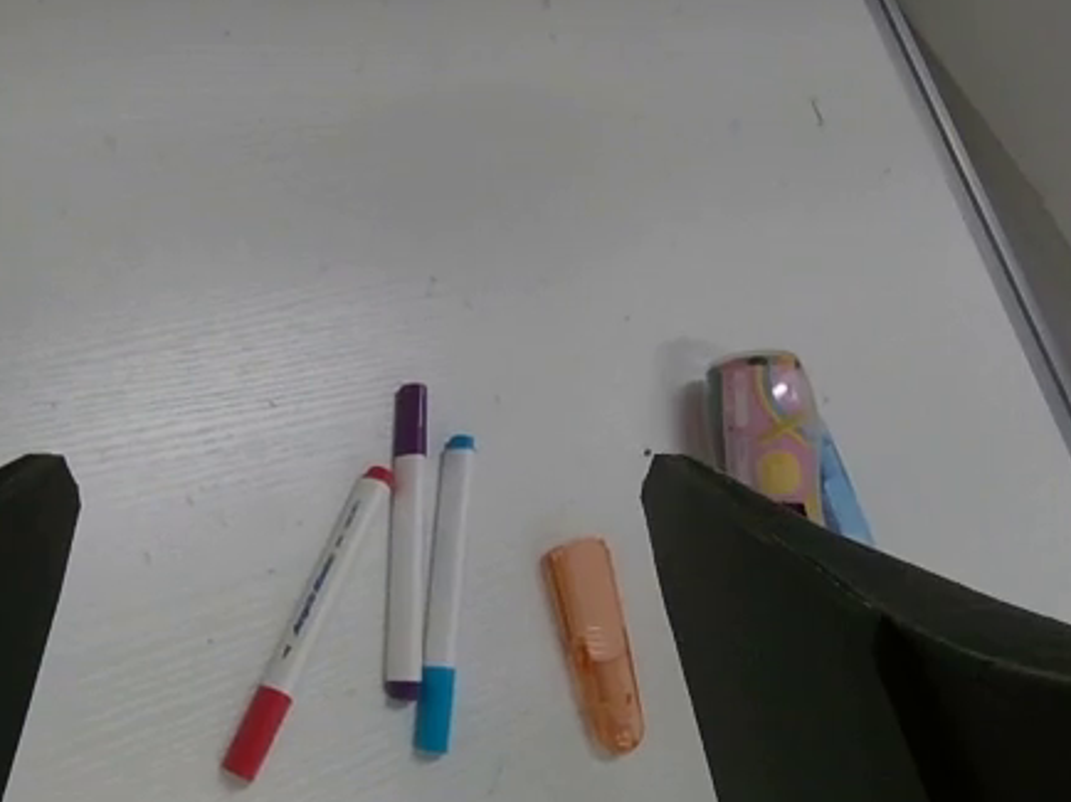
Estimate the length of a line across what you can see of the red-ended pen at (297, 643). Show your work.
Physical size ~ 12.3 cm
Edges: (235, 776), (382, 466)
Apparent size = sqrt((382 - 235)**2 + (776 - 466)**2) = 343 px
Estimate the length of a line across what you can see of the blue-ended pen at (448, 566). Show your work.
Physical size ~ 12.3 cm
Edges: (431, 754), (461, 434)
Apparent size = sqrt((461 - 431)**2 + (754 - 434)**2) = 321 px
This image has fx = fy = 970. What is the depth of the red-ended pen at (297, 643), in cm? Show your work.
Depth = focal length * physical size / apparent size = 970 * 12.3 / 343 = 34.8 cm
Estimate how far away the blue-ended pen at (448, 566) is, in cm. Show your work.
Depth = focal length * physical size / apparent size = 970 * 12.3 / 321 = 37.2 cm
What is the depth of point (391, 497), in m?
0.382
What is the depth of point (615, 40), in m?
0.514
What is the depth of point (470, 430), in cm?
40.6
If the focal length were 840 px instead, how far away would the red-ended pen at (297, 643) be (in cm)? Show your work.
Depth = focal length * physical size / apparent size = 840 * 12.3 / 343 = 30.1 cm
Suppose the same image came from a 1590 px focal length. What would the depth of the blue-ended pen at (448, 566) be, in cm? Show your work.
Depth = focal length * physical size / apparent size = 1590 * 12.3 / 321 = 60.9 cm
